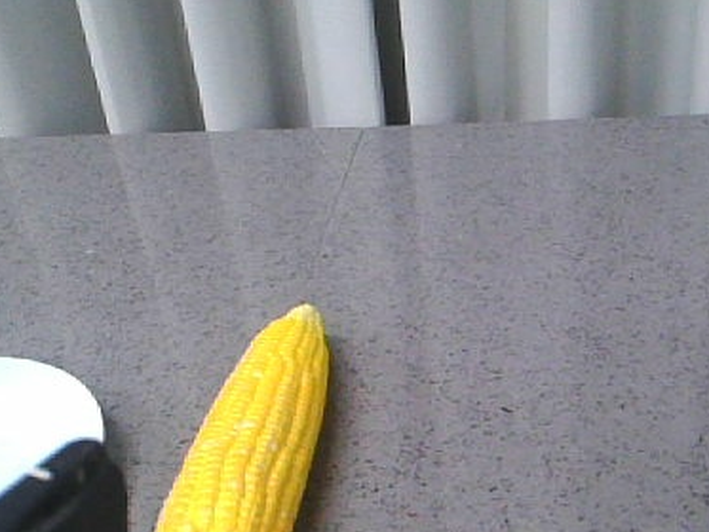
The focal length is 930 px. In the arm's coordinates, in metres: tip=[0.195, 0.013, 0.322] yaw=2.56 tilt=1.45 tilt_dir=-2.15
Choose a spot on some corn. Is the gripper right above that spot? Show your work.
Corn: pixel (229, 512)
Spot straight below the gripper: below the picture
Gap right in the picture ~ -0.088 m
Gap up in the picture ~ 0.171 m
Picture right, in the arm's axes = (cos(yaw), sin(yaw)) = (cos(2.56), sin(2.56)) = (-0.836, 0.549)
Picture up, in the arm's axes = (-sin(yaw), cos(yaw)) = (-0.549, -0.836)
Move = gap right * picture right + gap up * picture up = -0.088 * (-0.836, 0.549) + 0.171 * (-0.549, -0.836) = (-0.020, -0.191) m
Goal = tip + move = (0.195, 0.013) + (-0.020, -0.191) = (0.175, -0.178) m
Length of the move = sqrt((-0.020)**2 + (-0.191)**2) = 0.192 m
Lined up (within 0.02 m)? 0.192 >= 0.02, so no
